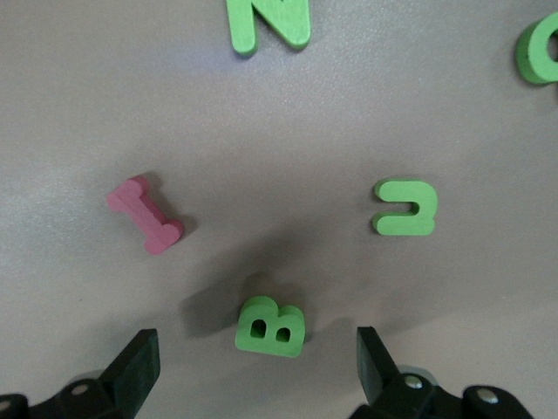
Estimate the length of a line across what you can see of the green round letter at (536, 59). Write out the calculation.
Physical size ~ 2.1 cm
Opposite edges: (536, 23), (536, 84)
Size in pixels = 84 - 23 = 61 px
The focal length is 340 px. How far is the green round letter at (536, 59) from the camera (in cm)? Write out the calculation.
Depth = focal length * physical size / size in pixels = 340 * 2.1 / 61 = 11.7 cm
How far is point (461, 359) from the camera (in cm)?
16.6
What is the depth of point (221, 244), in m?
0.151
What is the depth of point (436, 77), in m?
0.132
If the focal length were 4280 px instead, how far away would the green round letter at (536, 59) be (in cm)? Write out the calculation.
Depth = focal length * physical size / size in pixels = 4280 * 2.1 / 61 = 147.3 cm
